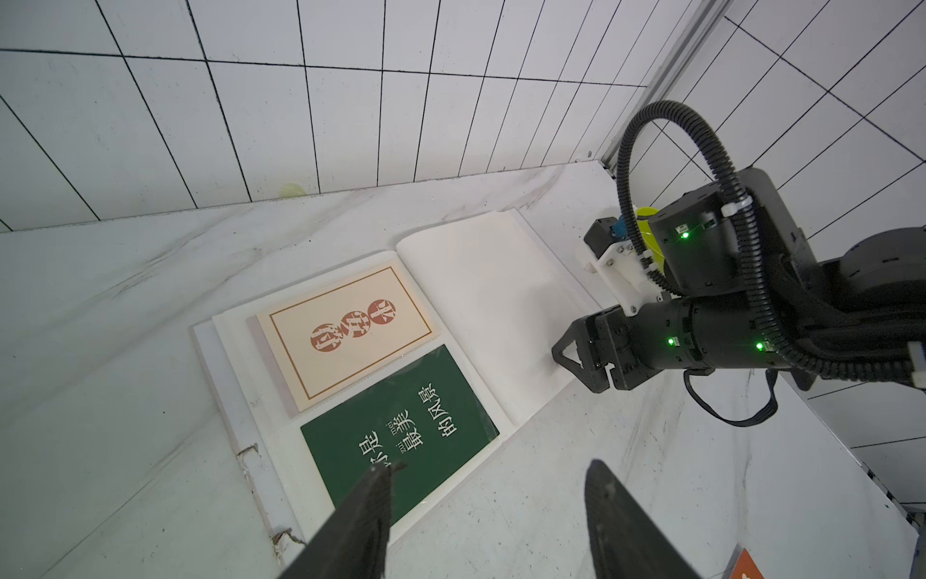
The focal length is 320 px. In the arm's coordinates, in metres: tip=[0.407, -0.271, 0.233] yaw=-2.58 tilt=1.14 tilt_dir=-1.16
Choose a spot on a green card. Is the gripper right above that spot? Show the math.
Green card: pixel (416, 420)
Going straight down, the gripper lands at: (394, 521)
Offset right in the image ≈ 0.009 m
Offset up in the image ≈ 0.071 m
Image right, in the arm's axes = (cos(yaw), sin(yaw)) = (cos(-2.58), sin(-2.58)) = (-0.846, -0.533)
Image up, in the arm's axes = (-sin(yaw), cos(yaw)) = (0.533, -0.846)
Move = offset right × image right + offset up × image up = 0.009 × (-0.846, -0.533) + 0.071 × (0.533, -0.846) = (0.030, -0.065) m
Target = tip + move = (0.407, -0.271) + (0.030, -0.065) = (0.437, -0.336) m
Distance to move = √(0.030² + (-0.065)²) = 0.072 m
Lined up (within 0.02 m)? 0.072 ≥ 0.02, so no
